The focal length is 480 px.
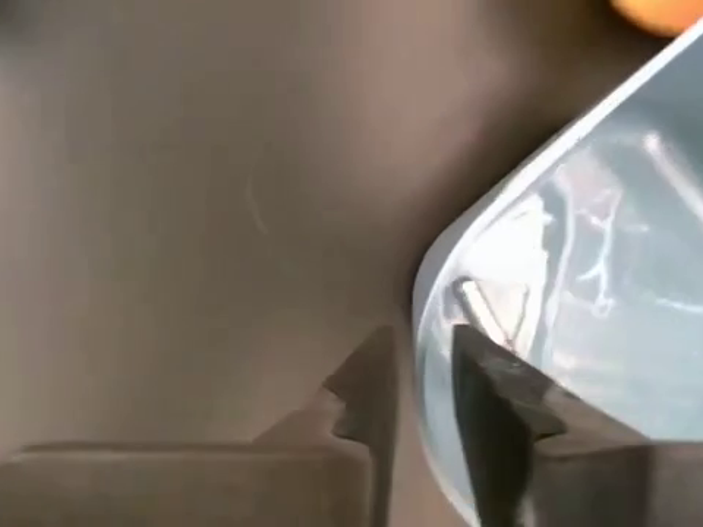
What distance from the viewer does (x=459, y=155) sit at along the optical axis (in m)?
0.21

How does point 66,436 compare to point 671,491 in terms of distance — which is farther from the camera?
point 66,436

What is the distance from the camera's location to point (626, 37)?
20.7 centimetres

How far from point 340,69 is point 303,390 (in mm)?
144

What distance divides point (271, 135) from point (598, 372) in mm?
186

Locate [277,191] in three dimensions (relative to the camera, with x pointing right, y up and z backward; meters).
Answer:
(-0.032, 0.032, -0.210)

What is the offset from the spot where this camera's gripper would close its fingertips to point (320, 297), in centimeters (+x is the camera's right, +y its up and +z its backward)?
(-2.9, 0.4, -10.5)

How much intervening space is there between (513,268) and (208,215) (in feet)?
0.45

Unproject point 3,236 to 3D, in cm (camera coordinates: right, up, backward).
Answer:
(-14.9, 1.2, -20.8)

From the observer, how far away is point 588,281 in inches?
8.58

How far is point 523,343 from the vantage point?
0.21m

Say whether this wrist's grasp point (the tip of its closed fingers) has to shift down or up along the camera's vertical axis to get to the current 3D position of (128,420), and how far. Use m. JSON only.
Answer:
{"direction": "down", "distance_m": 0.052}

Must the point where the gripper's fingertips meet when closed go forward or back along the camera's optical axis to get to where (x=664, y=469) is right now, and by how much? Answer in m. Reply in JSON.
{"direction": "back", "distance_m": 0.073}

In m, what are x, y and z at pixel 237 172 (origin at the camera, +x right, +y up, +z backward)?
(-0.049, 0.040, -0.209)

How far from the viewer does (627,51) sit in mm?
208

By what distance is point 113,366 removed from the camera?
0.21m

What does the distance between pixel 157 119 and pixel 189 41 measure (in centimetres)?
3.6

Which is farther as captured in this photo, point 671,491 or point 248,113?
point 248,113

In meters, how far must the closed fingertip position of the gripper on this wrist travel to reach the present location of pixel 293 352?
0.12

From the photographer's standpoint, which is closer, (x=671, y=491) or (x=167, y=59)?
(x=671, y=491)

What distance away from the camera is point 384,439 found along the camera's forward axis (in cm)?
6.9

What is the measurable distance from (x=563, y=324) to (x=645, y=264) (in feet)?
0.16

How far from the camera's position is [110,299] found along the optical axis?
212 mm

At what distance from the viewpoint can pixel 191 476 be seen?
0.03 m

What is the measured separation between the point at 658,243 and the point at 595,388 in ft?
0.25
